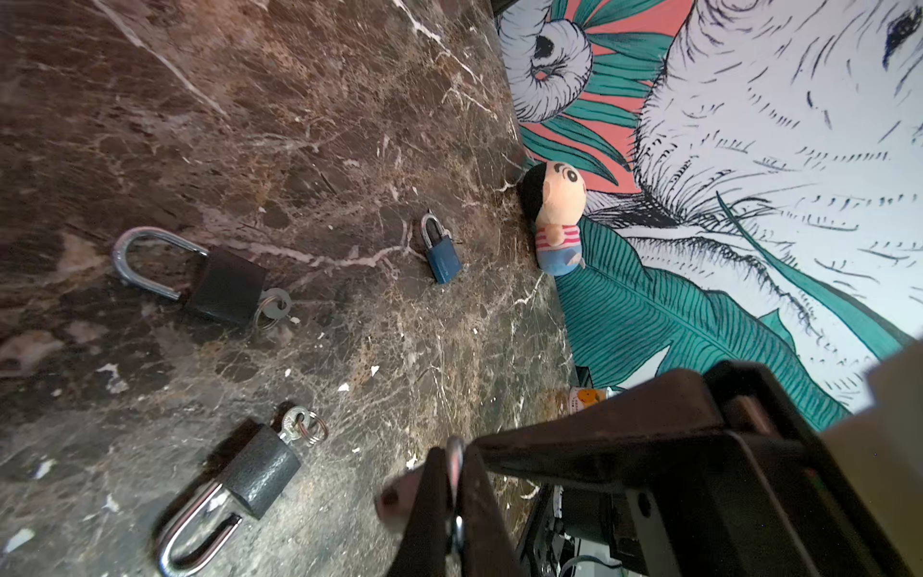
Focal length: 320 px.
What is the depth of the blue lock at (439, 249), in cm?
30.2
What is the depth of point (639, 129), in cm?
57.0
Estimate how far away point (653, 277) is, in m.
0.605
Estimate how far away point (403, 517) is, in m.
0.093
